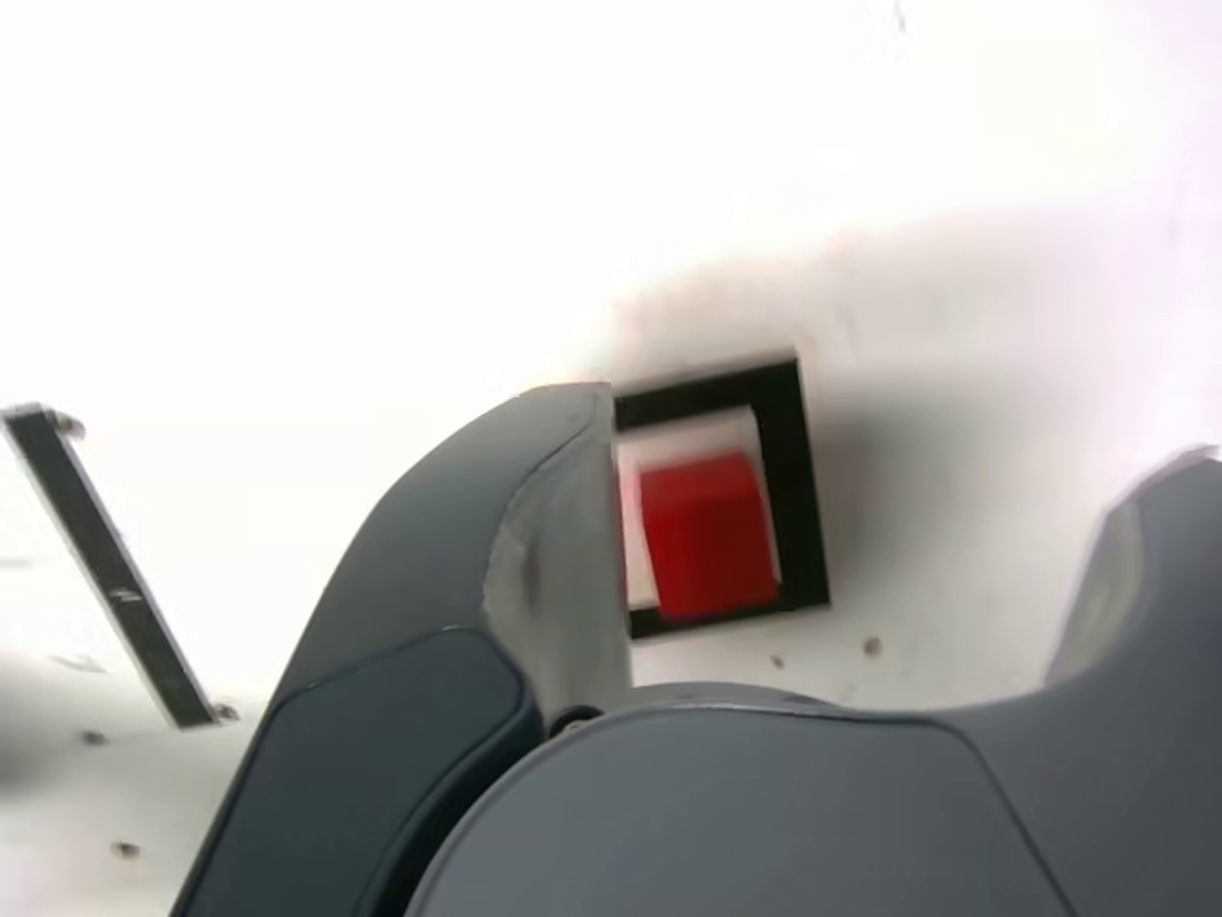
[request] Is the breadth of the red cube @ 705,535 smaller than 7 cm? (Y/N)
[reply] Y
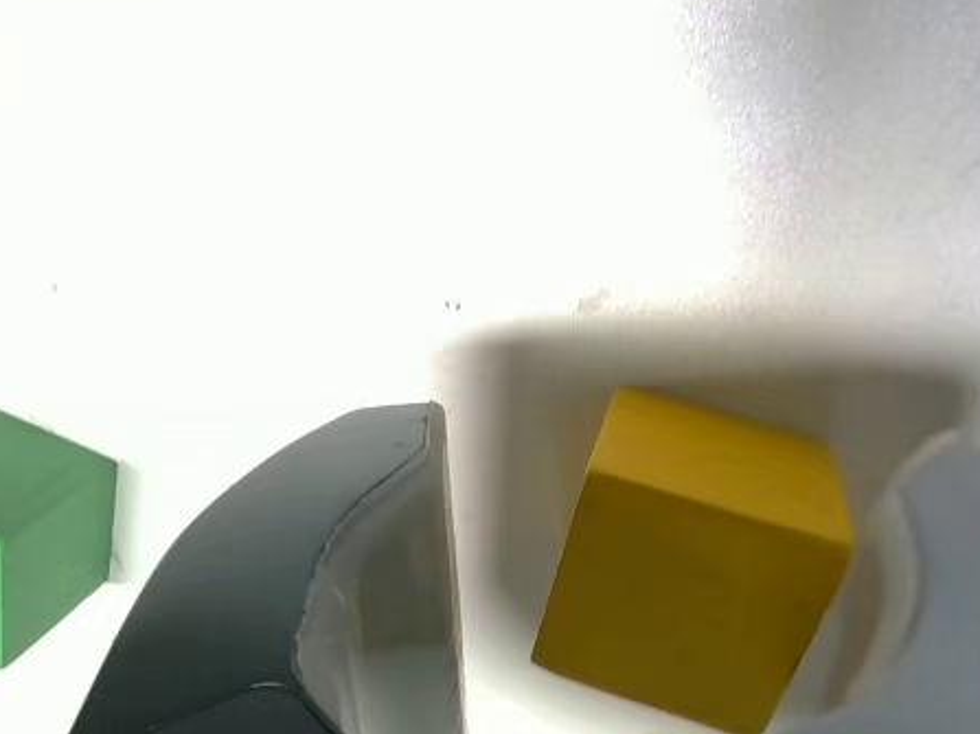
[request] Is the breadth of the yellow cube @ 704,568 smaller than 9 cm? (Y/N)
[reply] Y
